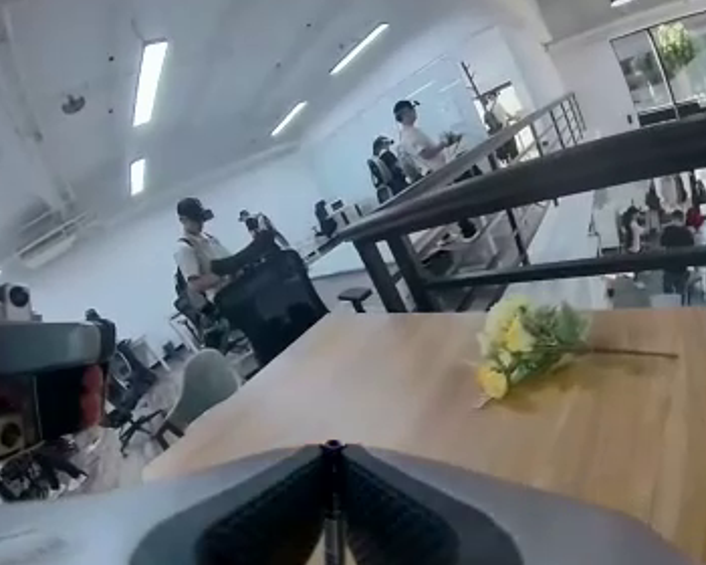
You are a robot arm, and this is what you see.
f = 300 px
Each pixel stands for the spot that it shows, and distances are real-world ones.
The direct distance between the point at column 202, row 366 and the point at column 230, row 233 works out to 417 cm.
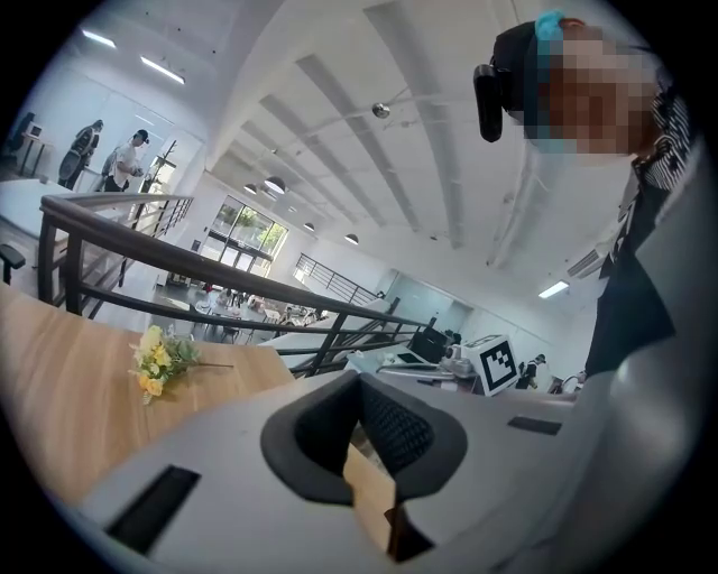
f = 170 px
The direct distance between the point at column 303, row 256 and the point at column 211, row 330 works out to 415 cm.
